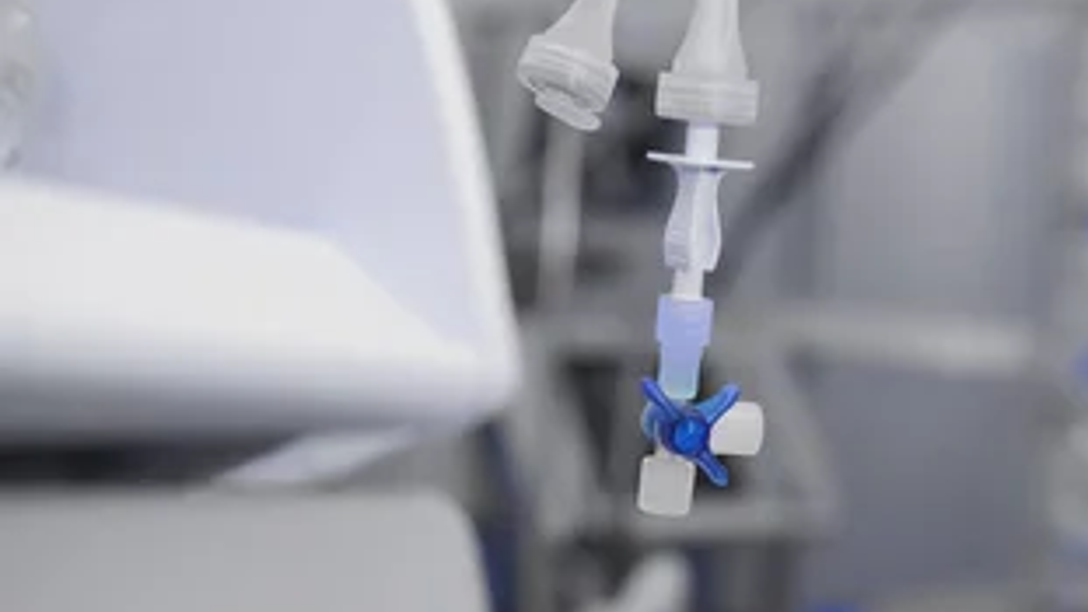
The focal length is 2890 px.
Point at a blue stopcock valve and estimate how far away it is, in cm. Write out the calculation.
Position in the image: (694, 442)
Edges: (641, 505), (739, 393)
Span in pixels = sqrt((739 - 641)^2 + (505 - 393)^2) = 149 px
Actual span: about 3.2 cm
Depth = focal length * actual span / span in pixels = 2890 * 3.2 / 149 = 62.1 cm
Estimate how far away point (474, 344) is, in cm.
58.5
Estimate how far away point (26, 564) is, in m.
0.564
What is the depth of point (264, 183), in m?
0.628
